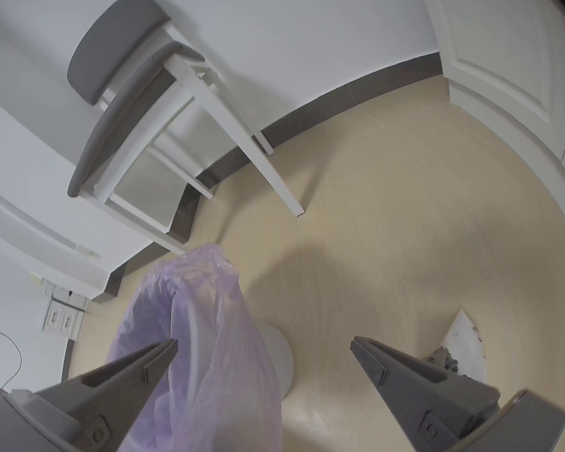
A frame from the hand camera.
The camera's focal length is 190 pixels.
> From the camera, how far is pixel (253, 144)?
33.0 cm
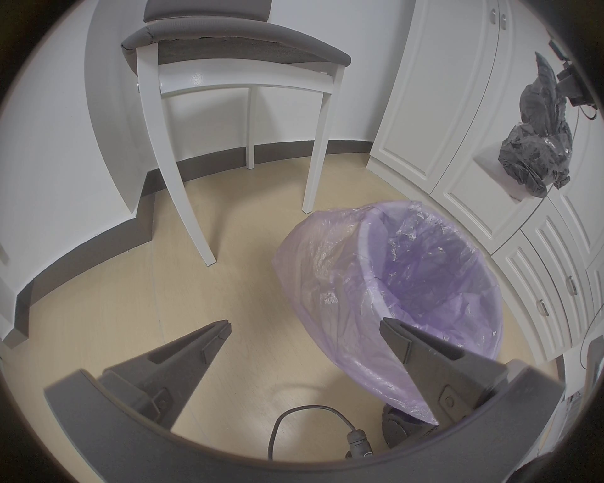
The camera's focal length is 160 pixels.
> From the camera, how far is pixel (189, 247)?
38.4 cm
